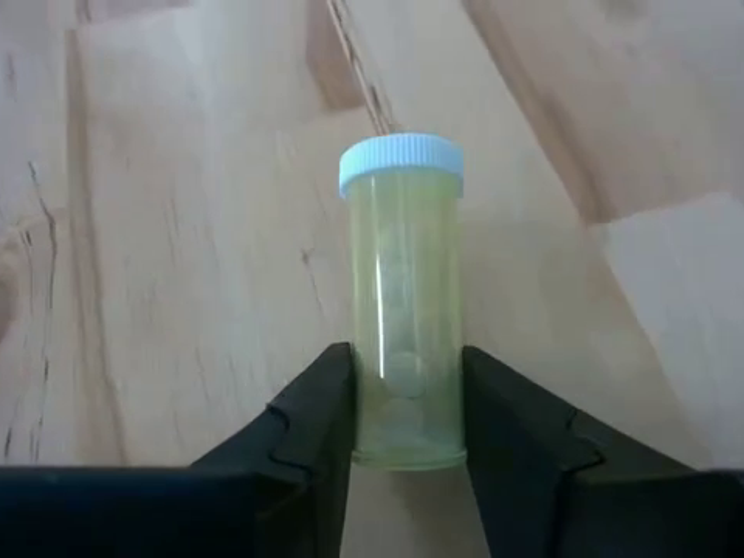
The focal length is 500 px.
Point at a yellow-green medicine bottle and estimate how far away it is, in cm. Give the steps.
Location: (400, 168)
Endpoints: (400, 134), (404, 468)
Apparent size = √((404 − 400)² + (468 − 134)²) = 334 px
True size ≈ 6.2 cm
Distance from the camera = focal length × true size / apparent size = 500 × 6.2 / 334 = 9.3 cm
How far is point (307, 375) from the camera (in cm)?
8.7
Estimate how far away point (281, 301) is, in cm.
12.3
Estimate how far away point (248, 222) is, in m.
0.133
